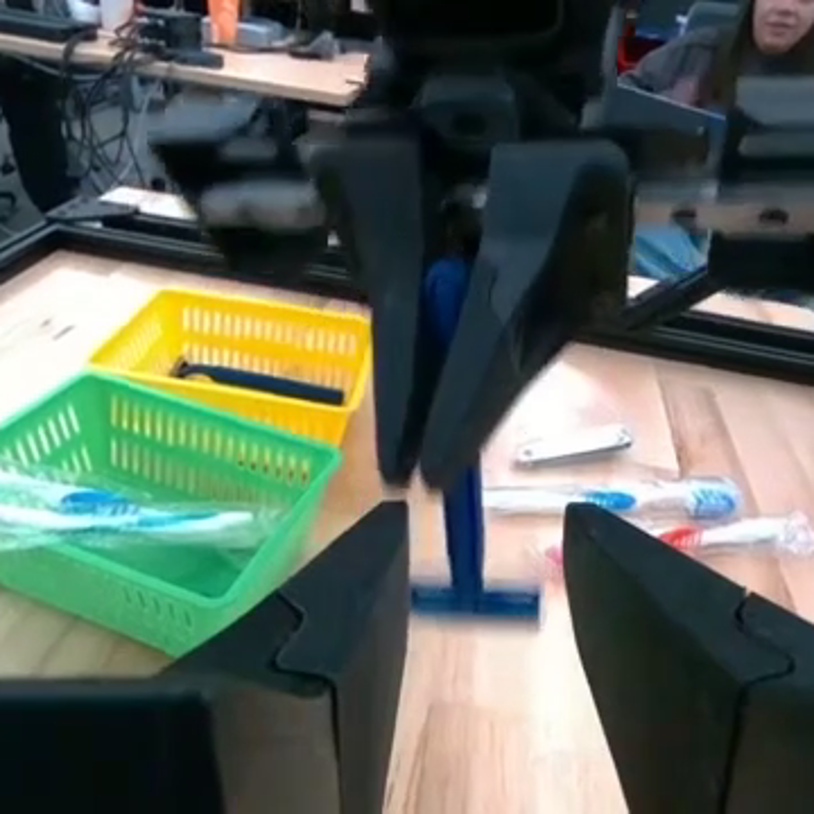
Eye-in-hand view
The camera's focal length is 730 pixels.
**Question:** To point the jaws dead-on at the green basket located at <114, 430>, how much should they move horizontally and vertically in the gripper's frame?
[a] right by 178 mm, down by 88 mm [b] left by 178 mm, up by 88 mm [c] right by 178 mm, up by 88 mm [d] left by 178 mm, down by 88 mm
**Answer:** [d]

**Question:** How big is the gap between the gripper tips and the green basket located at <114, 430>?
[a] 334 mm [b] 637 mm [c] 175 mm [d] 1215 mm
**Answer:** [a]

